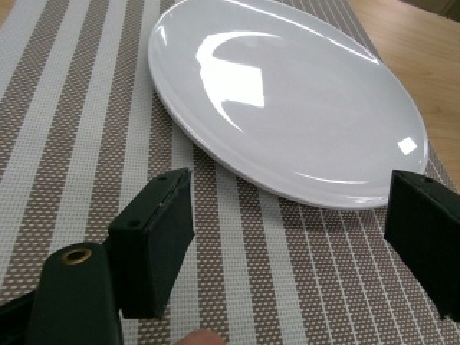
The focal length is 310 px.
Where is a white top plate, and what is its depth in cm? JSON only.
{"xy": [282, 97], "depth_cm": 22.3}
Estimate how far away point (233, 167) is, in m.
0.15
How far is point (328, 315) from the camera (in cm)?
14.2
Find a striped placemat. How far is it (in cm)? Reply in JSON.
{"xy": [295, 276], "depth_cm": 14.7}
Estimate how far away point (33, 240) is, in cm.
11.9
